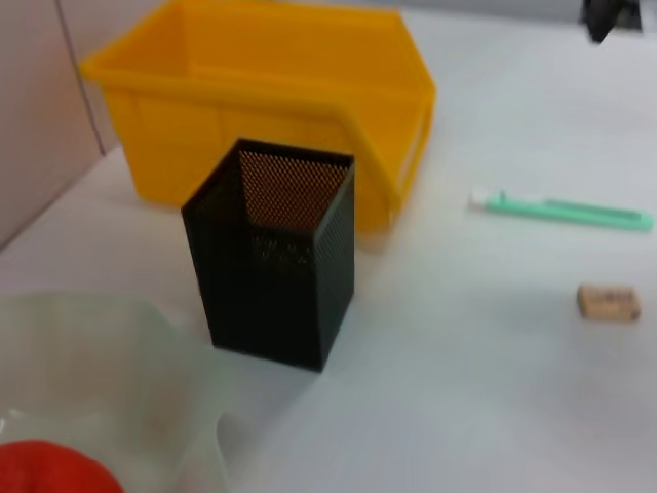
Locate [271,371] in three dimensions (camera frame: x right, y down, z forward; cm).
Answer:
(-3.0, 7.2, 37.0)

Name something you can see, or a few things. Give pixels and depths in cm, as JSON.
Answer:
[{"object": "art knife", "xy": [559, 211], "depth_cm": 46.0}]

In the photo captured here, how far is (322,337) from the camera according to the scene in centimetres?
35.1

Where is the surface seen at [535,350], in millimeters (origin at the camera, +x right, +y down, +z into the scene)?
(127, 60, 374)

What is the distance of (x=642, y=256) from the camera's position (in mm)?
432

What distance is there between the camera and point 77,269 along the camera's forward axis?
0.441 metres

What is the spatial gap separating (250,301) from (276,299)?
0.017 m

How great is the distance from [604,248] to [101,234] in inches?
14.28

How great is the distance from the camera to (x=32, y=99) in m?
0.454

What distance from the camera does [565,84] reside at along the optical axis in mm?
616

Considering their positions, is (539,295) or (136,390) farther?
(539,295)

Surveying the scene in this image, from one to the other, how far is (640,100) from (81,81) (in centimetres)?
49.5

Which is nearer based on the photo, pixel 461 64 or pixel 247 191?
pixel 247 191

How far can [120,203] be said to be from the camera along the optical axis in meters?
0.498

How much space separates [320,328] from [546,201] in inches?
8.86

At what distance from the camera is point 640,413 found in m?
0.341

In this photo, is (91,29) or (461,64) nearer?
(91,29)

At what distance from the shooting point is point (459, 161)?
52.5cm
